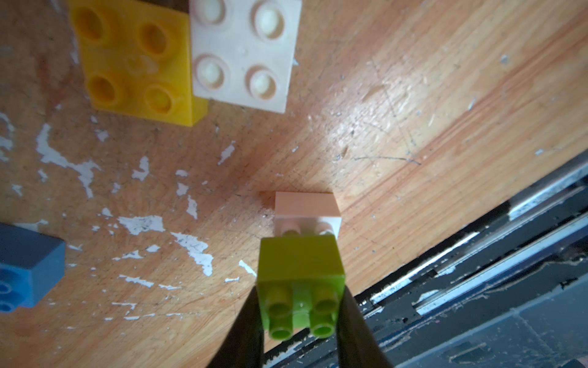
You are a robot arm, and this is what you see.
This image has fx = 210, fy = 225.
(1) When you look at this photo, can you tell me which of the two, the surface at <221, 128> or the surface at <285, 37>, is positioned farther away from the camera that took it?
Solution: The surface at <221, 128>.
(2) depth from camera for the surface at <232, 66>
(in m)
Solution: 0.067 meters.
(3) Please tell me the depth of the surface at <515, 150> as seen from the camera. (in m)
Solution: 0.110 meters.
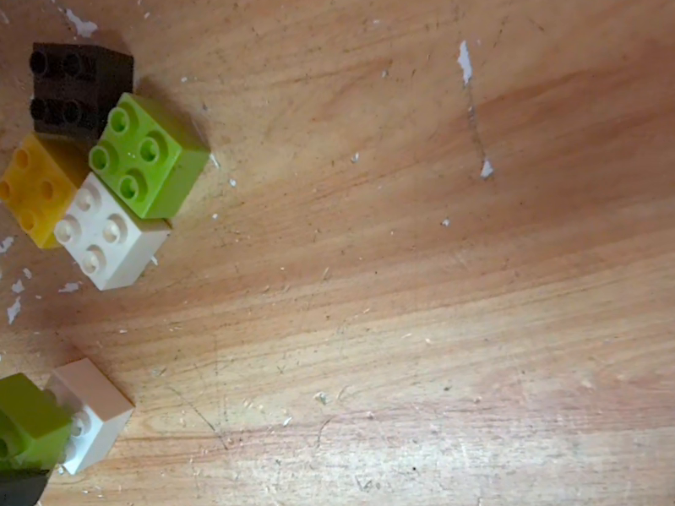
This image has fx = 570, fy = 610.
(4) depth from camera for the surface at <432, 227>
(in m)
Solution: 0.199 meters.
(5) Please tell me the depth of the surface at <638, 200> as seen from the camera. (in m)
Solution: 0.174 meters.
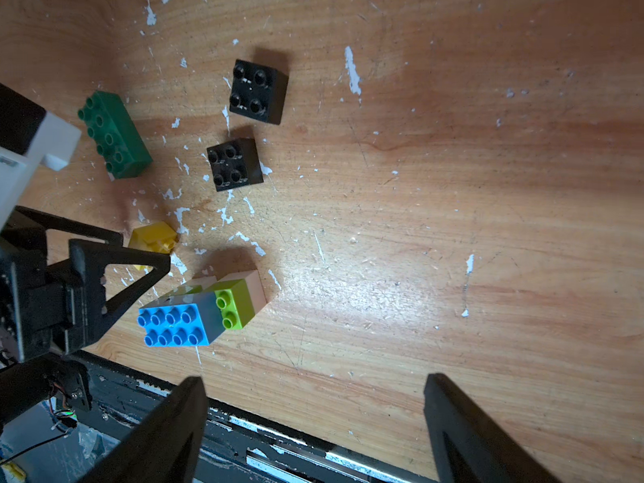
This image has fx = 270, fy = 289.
(6) depth from camera for the surface at <277, 26>
(in m)
Solution: 0.182 meters.
(7) Please tell me the depth of the surface at <428, 149> as seen from the camera. (in m)
Solution: 0.172 meters.
